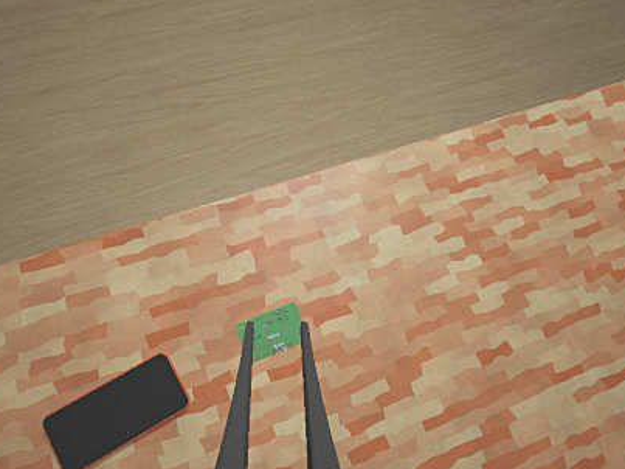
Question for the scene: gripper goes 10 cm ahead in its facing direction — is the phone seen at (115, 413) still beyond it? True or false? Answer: False
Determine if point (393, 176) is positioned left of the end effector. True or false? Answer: False
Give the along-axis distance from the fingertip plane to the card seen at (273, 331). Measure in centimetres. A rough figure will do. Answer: 16
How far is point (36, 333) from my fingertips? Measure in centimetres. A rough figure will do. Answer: 40
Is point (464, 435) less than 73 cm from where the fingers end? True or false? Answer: True
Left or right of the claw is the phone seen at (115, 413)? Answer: left
